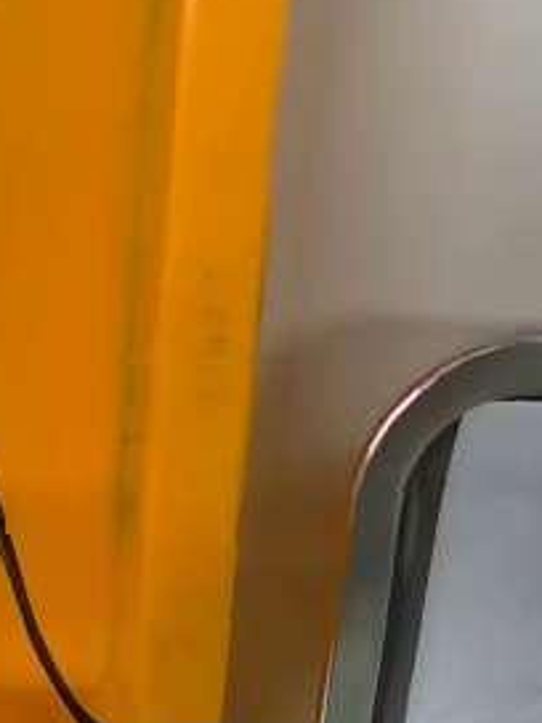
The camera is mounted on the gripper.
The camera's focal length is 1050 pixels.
Question: Along the viewing direction, how far away is point (30, 623)?
Answer: approximately 25.5 cm

Question: Depth of point (290, 182) from the viewer?
Answer: approximately 23.1 cm

Question: How far apart, point to point, are point (126, 426) and point (30, 623)?
Answer: approximately 5.6 cm

Question: How far back from the lens is point (532, 381)?
Answer: approximately 21.8 cm

Question: whether point (195, 344) is farther from the viewer than point (298, 296)
True or false?
Answer: false

